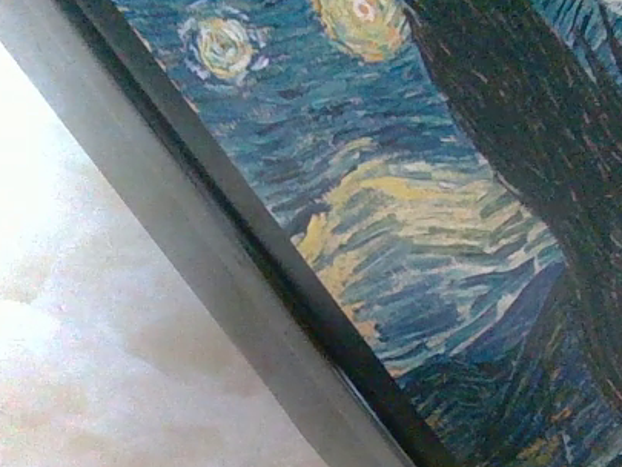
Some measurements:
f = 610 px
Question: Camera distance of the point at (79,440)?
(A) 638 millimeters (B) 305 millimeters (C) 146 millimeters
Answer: C

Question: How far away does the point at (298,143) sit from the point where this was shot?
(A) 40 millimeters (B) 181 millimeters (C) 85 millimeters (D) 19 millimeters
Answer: C

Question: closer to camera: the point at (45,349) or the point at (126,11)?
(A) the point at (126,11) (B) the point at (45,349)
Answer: A

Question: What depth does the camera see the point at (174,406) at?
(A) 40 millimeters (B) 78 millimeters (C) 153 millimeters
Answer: C

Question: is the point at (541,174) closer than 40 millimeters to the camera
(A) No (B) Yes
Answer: A

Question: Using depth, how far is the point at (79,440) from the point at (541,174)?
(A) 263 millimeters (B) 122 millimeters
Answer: B

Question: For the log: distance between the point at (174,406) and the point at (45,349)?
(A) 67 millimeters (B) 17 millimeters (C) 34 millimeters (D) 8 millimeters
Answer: C

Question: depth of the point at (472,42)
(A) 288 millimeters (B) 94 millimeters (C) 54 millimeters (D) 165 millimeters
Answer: B

